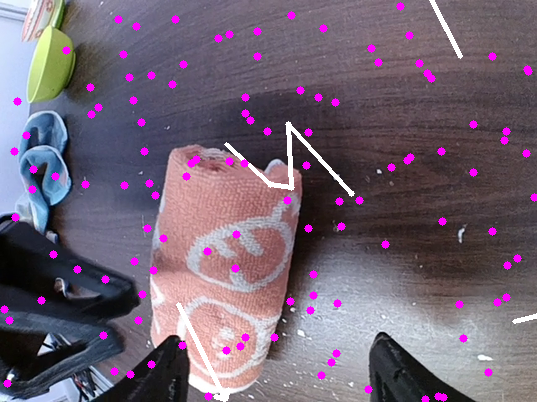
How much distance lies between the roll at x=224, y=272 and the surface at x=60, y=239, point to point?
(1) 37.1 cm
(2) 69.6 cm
1
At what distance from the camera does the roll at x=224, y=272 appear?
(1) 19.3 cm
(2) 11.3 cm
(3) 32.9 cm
2
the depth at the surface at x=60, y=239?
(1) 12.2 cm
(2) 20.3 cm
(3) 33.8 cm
3
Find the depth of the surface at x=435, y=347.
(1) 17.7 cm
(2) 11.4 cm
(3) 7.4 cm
2
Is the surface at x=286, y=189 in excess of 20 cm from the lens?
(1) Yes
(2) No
2
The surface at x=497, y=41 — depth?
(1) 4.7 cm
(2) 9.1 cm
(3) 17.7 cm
2
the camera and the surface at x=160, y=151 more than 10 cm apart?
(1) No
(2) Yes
2
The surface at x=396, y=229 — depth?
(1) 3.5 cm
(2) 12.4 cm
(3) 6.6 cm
2
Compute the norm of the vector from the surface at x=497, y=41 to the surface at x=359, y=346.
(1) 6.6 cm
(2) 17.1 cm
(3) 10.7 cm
2
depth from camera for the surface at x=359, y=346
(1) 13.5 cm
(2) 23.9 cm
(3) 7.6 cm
1
